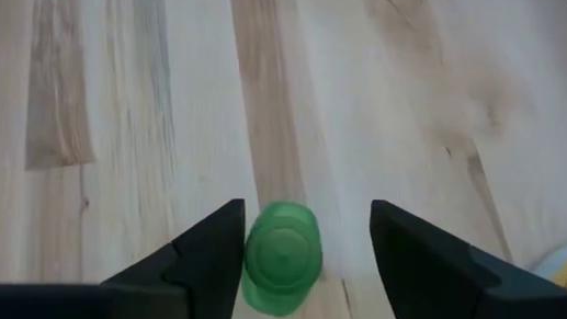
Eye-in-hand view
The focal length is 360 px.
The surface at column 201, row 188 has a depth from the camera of 20 cm.
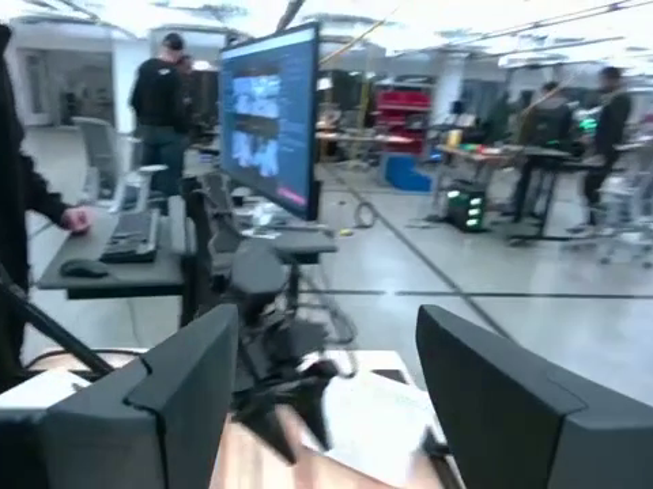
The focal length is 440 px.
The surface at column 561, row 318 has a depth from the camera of 331 cm.
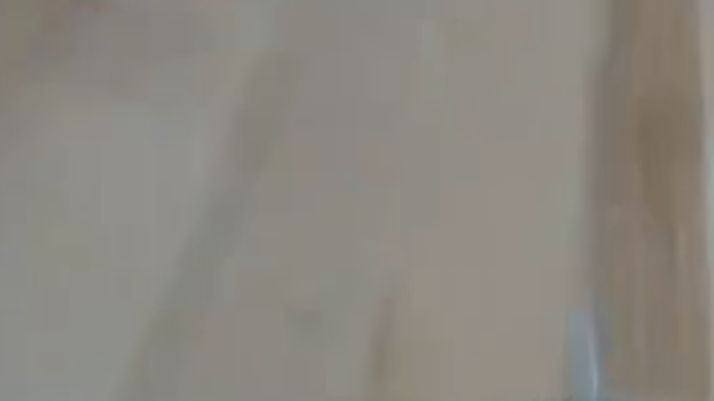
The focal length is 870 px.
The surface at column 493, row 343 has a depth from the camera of 20 cm.
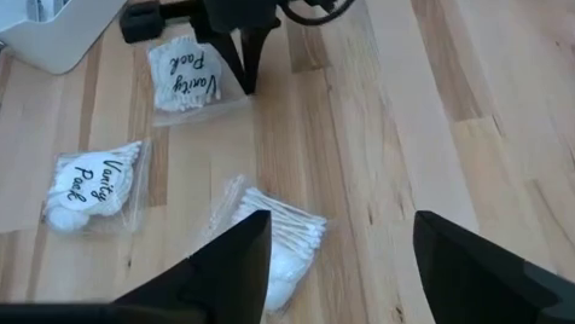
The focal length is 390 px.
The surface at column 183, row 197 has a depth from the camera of 36 cm.
